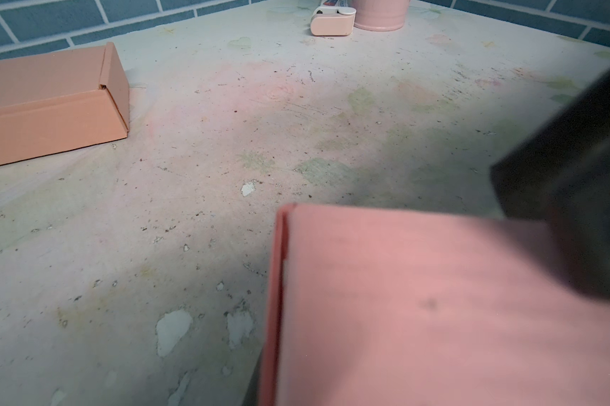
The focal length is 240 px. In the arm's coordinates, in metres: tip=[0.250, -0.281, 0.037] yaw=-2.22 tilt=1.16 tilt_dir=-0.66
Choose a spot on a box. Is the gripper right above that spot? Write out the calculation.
Box: pixel (35, 106)
Where the gripper would land: (277, 366)
Gap right in the image ≈ -0.192 m
Gap up in the image ≈ 0.165 m
Image right, in the arm's axes = (cos(yaw), sin(yaw)) = (cos(-2.22), sin(-2.22)) = (-0.605, -0.797)
Image up, in the arm's axes = (-sin(yaw), cos(yaw)) = (0.797, -0.605)
Move = gap right × image right + gap up × image up = -0.192 × (-0.605, -0.797) + 0.165 × (0.797, -0.605) = (0.248, 0.053) m
New position = tip + move = (0.250, -0.281) + (0.248, 0.053) = (0.498, -0.228) m
Length of the move = √(0.248² + 0.053²) = 0.254 m
Lined up (within 0.02 m)? 0.254 ≥ 0.02, so no
